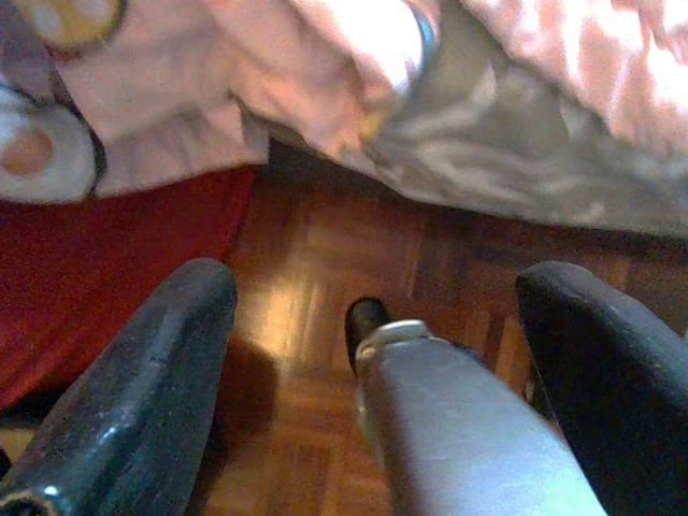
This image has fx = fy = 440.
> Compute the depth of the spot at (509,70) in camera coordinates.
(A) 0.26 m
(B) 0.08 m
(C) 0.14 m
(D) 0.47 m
A
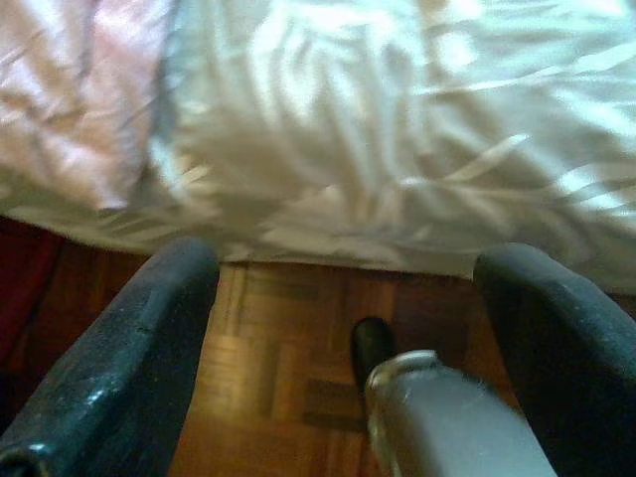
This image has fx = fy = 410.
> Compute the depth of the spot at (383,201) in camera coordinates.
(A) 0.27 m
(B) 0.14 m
A
